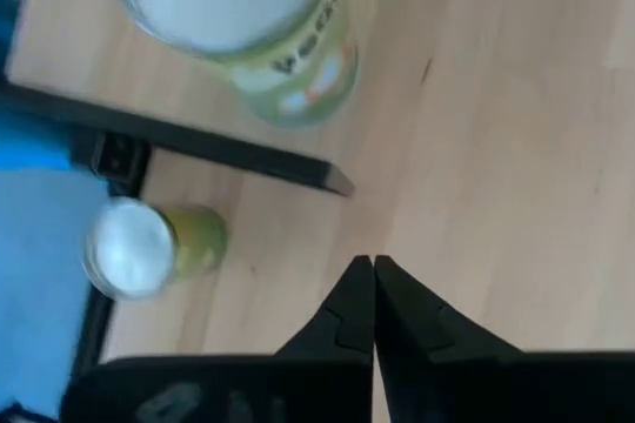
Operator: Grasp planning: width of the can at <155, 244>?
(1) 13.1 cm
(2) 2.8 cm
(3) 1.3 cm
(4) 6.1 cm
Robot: 4
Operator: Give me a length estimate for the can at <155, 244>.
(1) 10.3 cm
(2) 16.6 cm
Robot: 1
